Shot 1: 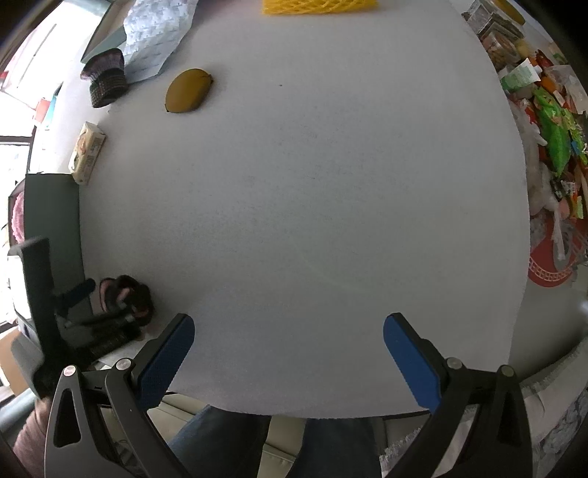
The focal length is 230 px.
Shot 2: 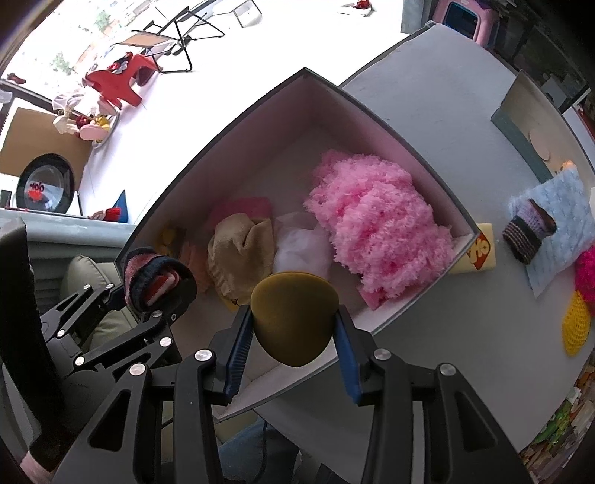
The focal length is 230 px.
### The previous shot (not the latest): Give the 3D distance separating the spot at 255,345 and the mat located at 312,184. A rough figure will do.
14 centimetres.

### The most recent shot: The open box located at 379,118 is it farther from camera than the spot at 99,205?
No.

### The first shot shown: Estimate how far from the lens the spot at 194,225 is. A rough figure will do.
18 centimetres.

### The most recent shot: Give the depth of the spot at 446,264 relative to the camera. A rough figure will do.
12 centimetres.

